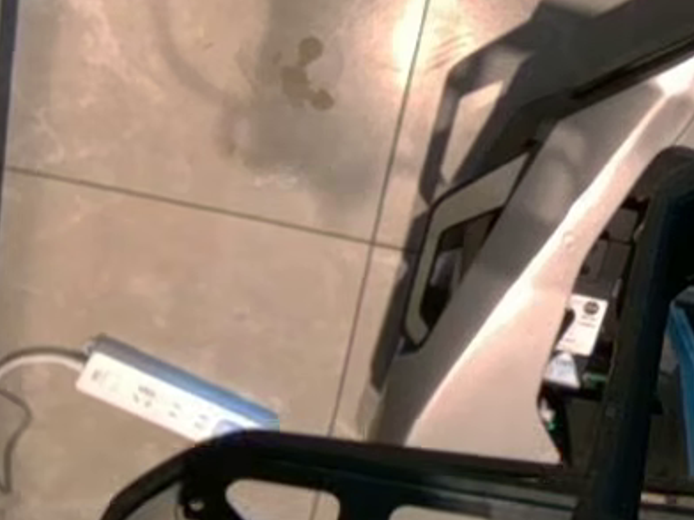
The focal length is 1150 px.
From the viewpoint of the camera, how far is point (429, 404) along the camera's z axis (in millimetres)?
1074

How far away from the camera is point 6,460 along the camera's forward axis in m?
1.465

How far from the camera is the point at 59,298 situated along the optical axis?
4.447ft

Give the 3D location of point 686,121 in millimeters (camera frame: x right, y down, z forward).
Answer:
(281, -116, 930)

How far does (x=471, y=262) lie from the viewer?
102.5 cm

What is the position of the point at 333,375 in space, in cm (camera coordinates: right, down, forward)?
(-0.7, 13.2, 136.4)

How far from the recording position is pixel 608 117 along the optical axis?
0.946 m

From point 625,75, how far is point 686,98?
0.196ft

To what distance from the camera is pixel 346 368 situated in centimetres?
135.7

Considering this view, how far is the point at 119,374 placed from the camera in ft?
4.451

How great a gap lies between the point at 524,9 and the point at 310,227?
32.9 cm

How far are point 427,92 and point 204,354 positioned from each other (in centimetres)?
40.0

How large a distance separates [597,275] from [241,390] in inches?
19.90

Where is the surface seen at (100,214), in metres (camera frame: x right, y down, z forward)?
(-0.243, -0.047, 1.301)

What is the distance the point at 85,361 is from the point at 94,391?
1.37 inches

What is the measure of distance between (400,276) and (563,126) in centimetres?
37.2

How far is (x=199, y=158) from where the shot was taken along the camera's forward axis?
1.258 meters

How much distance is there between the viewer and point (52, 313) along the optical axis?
136.6cm
